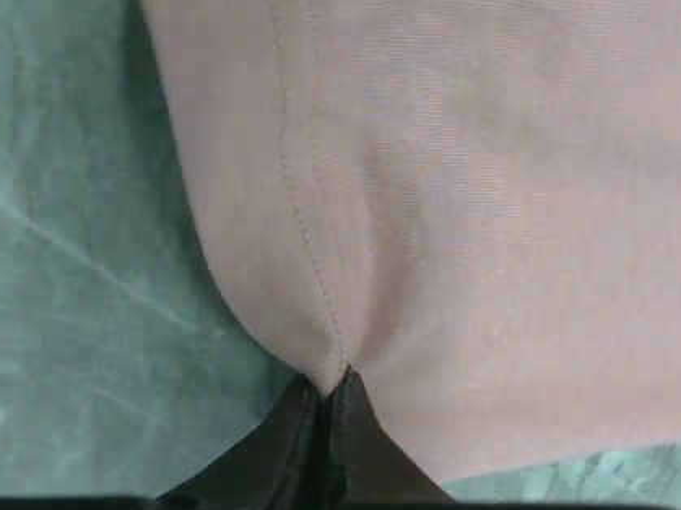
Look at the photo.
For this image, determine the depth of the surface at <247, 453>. The surface at <247, 453> sits about 9.1 cm away.
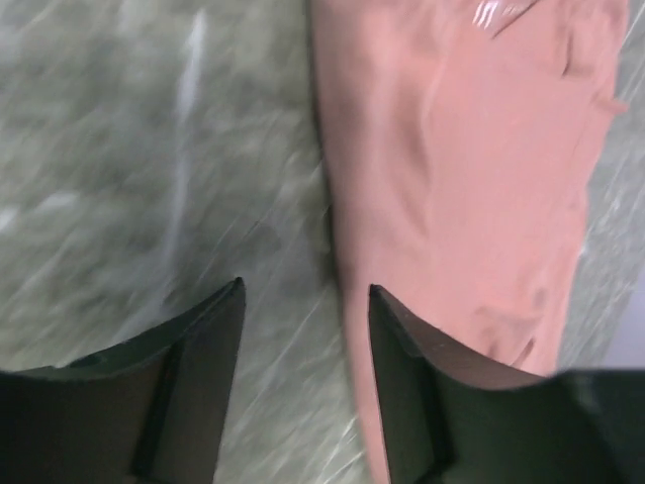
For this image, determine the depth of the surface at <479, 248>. The surface at <479, 248> sits about 24.7 cm away.
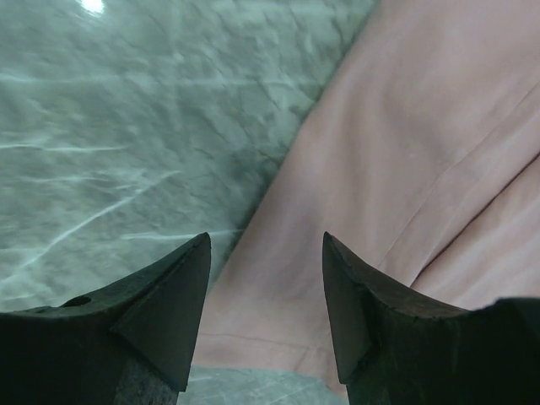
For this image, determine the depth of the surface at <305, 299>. The surface at <305, 299> sits about 21.6 cm away.
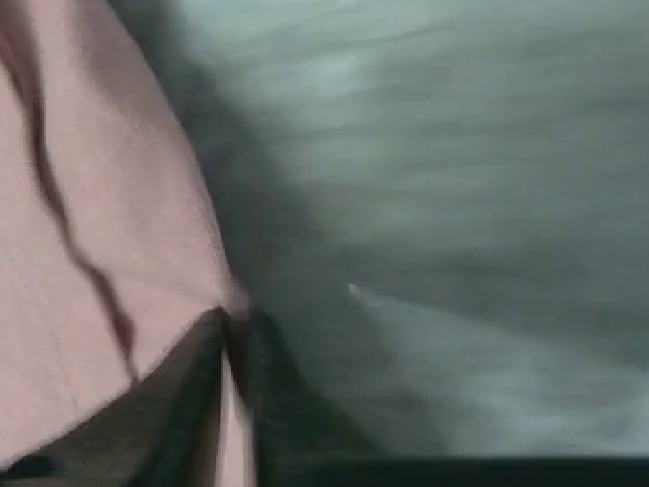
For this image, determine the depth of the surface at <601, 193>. The surface at <601, 193> sits about 14.2 cm away.
